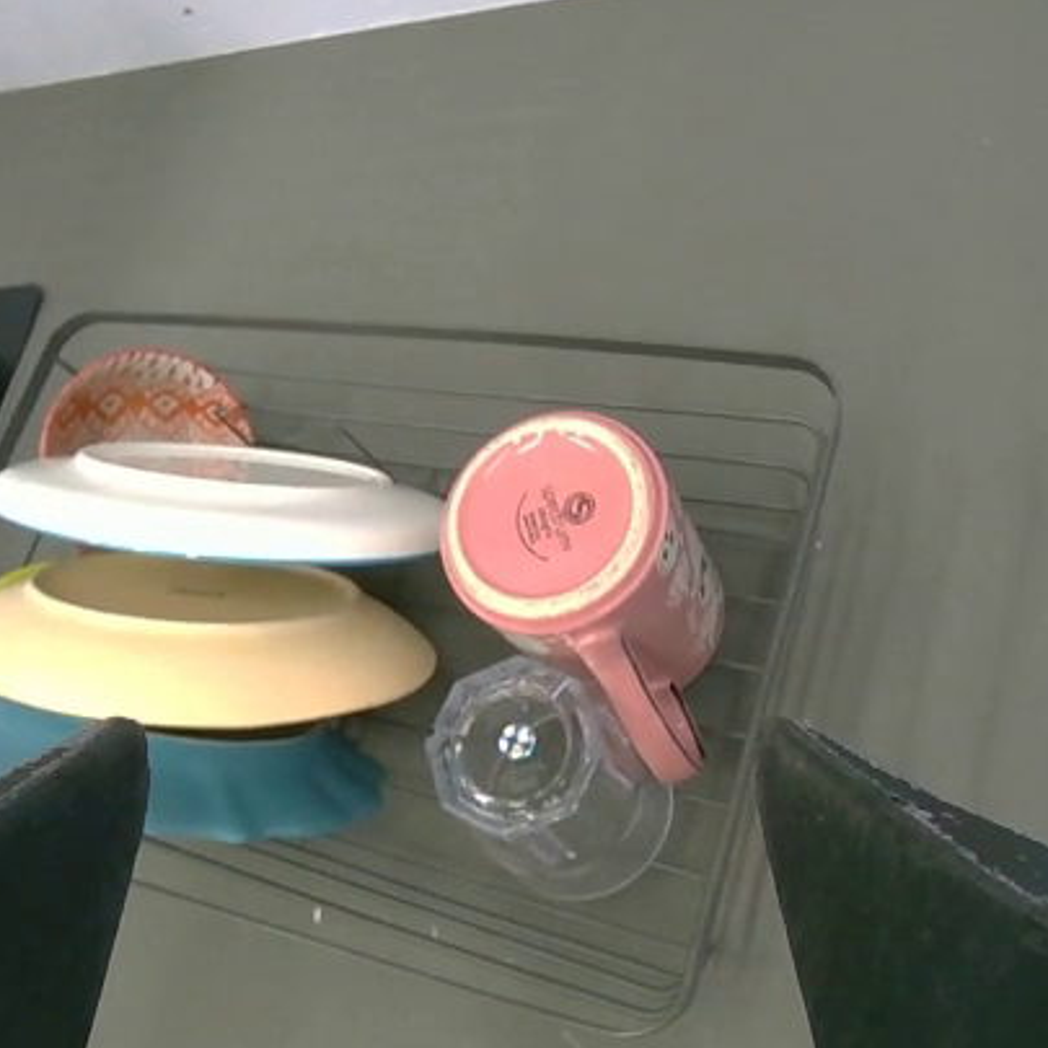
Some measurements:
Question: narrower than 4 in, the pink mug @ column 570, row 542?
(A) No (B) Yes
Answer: B

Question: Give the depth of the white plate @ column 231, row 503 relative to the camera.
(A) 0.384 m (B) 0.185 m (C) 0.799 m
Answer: A

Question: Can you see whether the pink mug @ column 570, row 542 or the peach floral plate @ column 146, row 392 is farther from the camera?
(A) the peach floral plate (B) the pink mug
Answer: A

